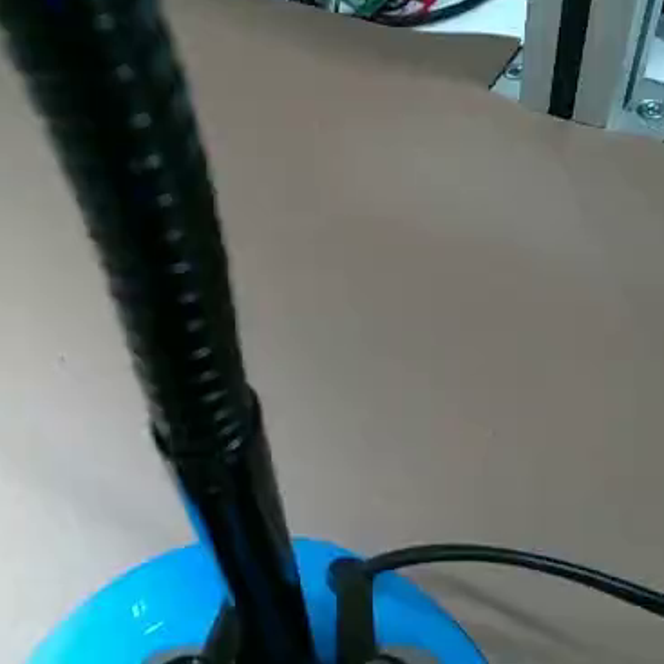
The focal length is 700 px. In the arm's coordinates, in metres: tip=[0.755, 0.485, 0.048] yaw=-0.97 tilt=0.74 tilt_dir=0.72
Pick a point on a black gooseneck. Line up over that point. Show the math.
Black gooseneck: at (154, 254)
Going straight down, the gripper lands at: (307, 608)
Offset right in the picture ≈ 0.007 m (as if seen from straight overhead; perspective puts the point's pixel left of the landing spot)
Offset up in the picture ≈ -0.004 m
Picture right, in the arm's axes = (cos(yaw), sin(yaw)) = (cos(-0.97), sin(-0.97)) = (0.565, -0.825)
Picture up, in the arm's axes = (-sin(yaw), cos(yaw)) = (0.825, 0.565)
Move = offset right * picture right + offset up * picture up = 0.007 * (0.565, -0.825) + (-0.004) * (0.825, 0.565) = (0.001, -0.008) m
Goal = tip + move = (0.755, 0.485) + (0.001, -0.008) = (0.756, 0.477) m
Distance to move = sqrt(0.001^2 + (-0.008)^2) = 0.008 m
Lined up already (within 0.02 m)? 0.008 < 0.02, so yes
